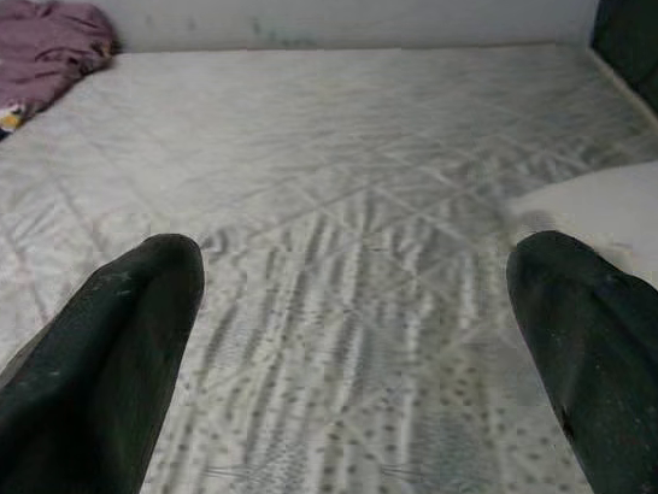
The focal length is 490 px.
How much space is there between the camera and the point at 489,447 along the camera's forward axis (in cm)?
42.6

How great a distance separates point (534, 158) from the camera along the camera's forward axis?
77.2cm

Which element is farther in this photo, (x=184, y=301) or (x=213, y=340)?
(x=213, y=340)

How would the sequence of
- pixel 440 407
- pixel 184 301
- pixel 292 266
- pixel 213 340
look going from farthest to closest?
pixel 292 266 > pixel 213 340 > pixel 440 407 > pixel 184 301

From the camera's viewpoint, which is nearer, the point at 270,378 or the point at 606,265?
the point at 606,265

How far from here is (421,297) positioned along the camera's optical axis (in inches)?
22.04

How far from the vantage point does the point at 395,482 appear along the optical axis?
15.91 inches

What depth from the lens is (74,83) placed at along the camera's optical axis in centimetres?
115.1

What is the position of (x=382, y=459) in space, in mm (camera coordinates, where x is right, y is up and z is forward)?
(45, -178, 418)

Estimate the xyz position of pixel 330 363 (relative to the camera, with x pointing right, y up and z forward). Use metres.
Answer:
(0.001, -0.116, 0.496)

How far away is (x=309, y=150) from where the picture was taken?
0.834 m

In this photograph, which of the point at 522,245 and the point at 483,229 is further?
the point at 483,229

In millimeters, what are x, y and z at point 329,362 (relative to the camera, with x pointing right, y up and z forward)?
(0, -115, 497)

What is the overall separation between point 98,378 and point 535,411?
465 mm

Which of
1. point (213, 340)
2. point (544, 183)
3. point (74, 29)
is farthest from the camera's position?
point (74, 29)

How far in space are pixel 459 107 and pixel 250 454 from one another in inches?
28.97

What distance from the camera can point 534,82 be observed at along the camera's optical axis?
987 millimetres

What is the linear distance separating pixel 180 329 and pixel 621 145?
2.871ft

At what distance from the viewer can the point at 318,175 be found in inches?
30.33

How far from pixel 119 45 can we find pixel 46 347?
1.492 metres

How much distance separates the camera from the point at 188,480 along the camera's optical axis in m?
0.412

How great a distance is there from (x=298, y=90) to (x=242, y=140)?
8.87 inches

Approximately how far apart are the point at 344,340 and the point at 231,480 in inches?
6.79
